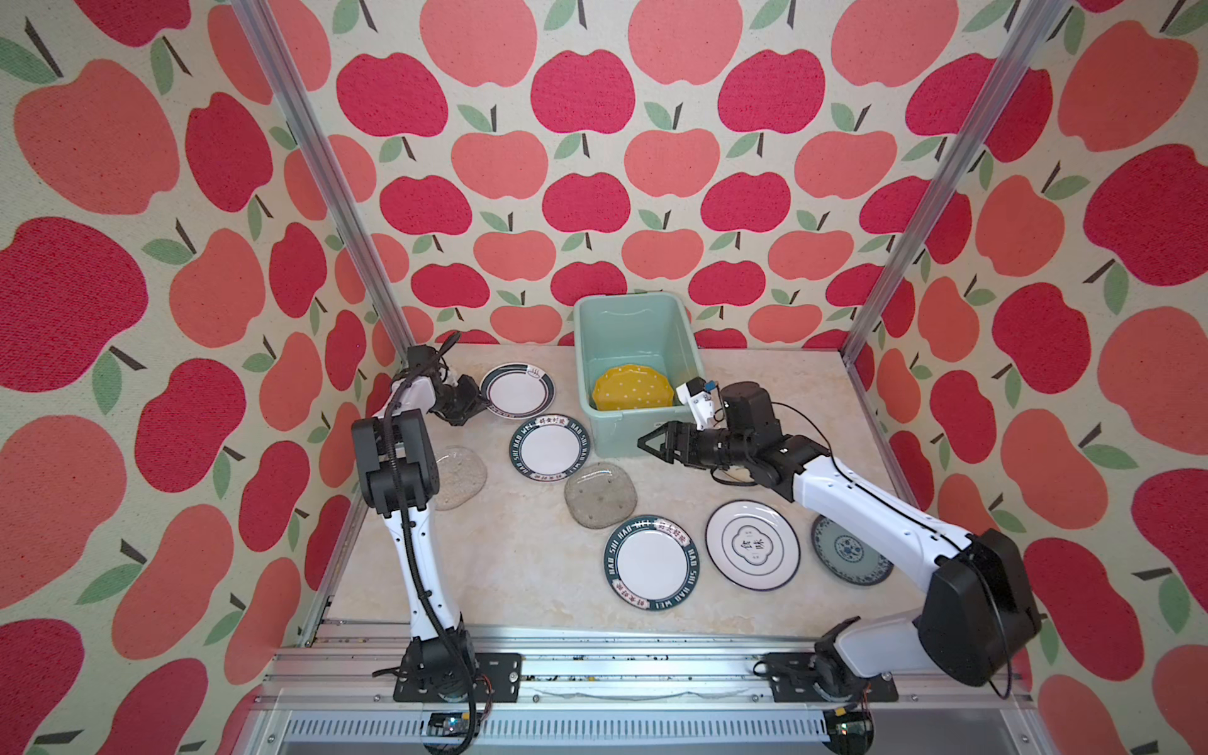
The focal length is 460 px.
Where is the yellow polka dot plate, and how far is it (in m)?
(621, 388), 1.141 m
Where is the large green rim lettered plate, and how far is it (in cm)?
(652, 562), 87.1 cm
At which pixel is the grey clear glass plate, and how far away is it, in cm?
(599, 494), 97.4 cm
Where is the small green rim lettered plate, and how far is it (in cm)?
(552, 446), 103.9 cm
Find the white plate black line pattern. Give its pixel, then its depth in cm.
(752, 544), 89.5 cm
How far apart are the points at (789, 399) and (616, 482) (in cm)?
48.7
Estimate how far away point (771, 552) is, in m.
0.886
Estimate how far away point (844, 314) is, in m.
1.185
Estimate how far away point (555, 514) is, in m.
0.944
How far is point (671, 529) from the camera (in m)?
0.908
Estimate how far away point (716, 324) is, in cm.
120.6
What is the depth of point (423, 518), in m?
0.642
